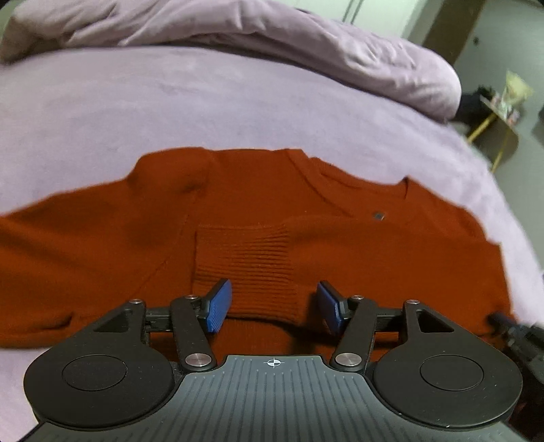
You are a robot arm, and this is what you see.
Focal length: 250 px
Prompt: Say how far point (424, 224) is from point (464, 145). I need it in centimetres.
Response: 58.4

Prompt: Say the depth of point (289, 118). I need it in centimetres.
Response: 34.1

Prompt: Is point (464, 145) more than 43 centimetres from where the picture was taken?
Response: yes

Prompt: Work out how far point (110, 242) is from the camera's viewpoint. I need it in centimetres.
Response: 15.8

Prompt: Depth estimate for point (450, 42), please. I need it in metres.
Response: 1.881

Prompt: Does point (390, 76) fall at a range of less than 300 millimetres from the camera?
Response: no

